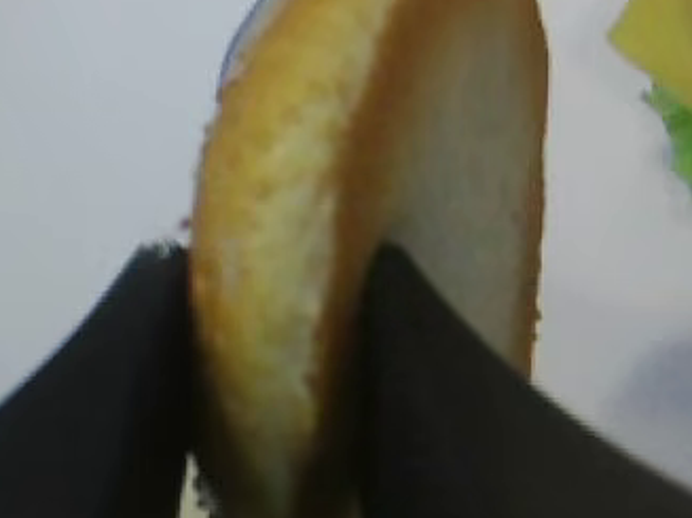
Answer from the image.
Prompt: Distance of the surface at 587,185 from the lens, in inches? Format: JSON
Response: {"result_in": 11.1}

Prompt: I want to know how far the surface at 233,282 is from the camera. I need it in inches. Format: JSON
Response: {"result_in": 4.0}

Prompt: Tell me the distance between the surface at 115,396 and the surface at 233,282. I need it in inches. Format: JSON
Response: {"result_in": 0.8}

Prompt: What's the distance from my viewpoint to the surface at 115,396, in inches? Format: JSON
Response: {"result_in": 3.3}

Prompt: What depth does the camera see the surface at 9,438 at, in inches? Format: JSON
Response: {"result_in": 3.1}

